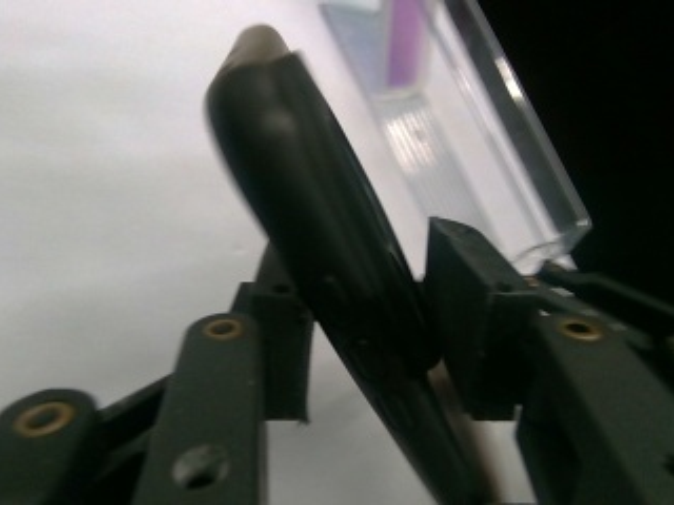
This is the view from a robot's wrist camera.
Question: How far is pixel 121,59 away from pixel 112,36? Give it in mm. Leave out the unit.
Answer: 13

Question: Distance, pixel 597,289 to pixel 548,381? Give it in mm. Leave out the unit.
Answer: 145

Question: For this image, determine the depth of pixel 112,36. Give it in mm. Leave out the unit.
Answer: 222

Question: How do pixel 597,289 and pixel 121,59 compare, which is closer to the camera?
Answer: pixel 597,289

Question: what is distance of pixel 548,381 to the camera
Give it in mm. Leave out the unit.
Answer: 69

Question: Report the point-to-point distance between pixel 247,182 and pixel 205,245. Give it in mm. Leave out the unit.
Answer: 151

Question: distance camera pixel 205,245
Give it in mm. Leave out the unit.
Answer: 216

